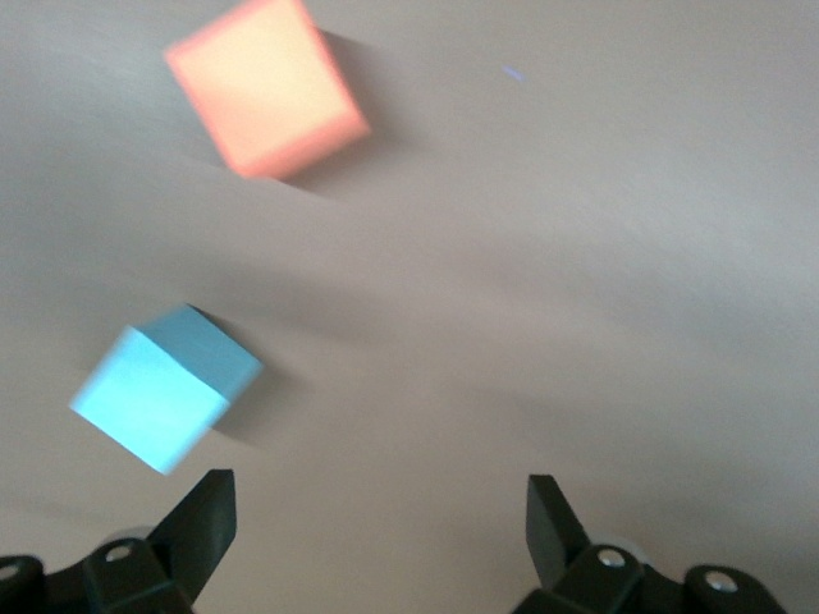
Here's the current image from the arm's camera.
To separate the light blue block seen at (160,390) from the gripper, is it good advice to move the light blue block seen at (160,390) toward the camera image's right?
No.

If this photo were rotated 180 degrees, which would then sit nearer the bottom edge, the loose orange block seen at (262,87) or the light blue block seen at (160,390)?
The loose orange block.

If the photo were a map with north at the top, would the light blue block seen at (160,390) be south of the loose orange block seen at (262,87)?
Yes.

